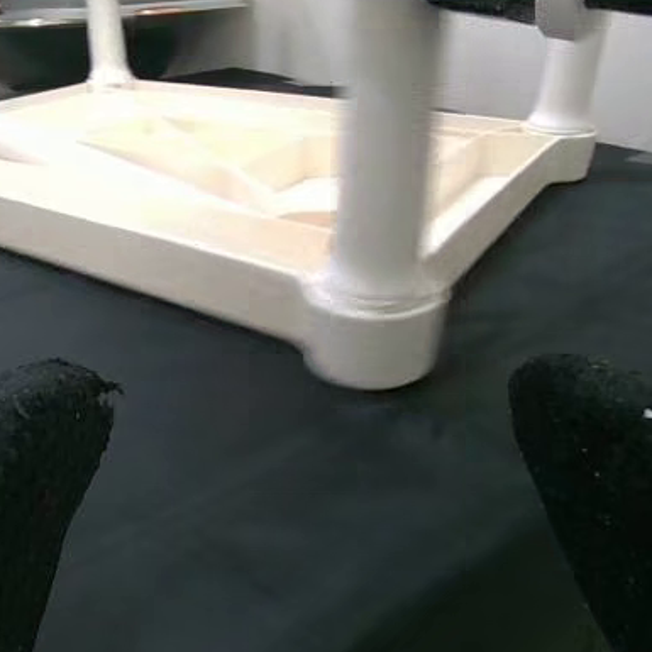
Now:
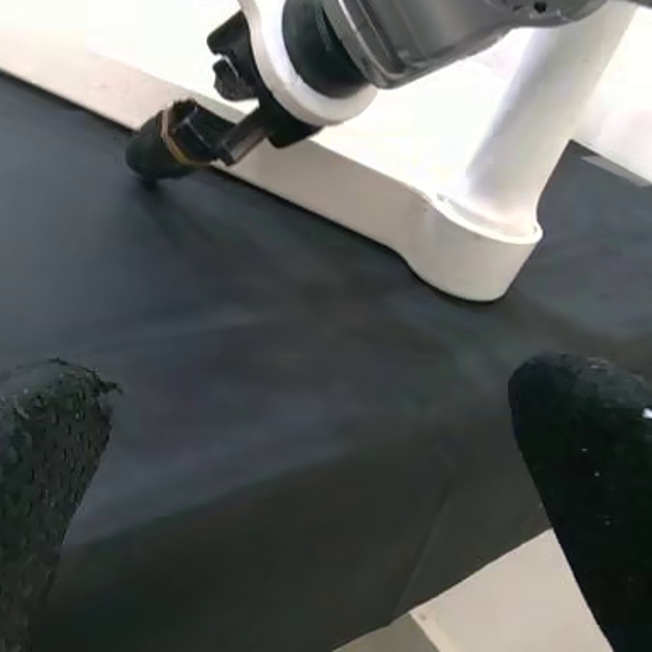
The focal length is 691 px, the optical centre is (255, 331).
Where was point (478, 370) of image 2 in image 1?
hidden
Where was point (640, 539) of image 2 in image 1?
on the gripper
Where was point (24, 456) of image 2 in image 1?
on the gripper
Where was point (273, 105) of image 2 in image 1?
moved
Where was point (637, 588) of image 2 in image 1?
on the gripper
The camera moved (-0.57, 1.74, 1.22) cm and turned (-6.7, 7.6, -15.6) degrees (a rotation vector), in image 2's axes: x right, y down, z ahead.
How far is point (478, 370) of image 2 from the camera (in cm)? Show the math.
Same point in image 1: hidden, so can't triangulate
Depth: about 31.2 cm
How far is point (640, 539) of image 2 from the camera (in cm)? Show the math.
Same point in image 1: it moves with the camera, so can't triangulate
Depth: about 7.4 cm
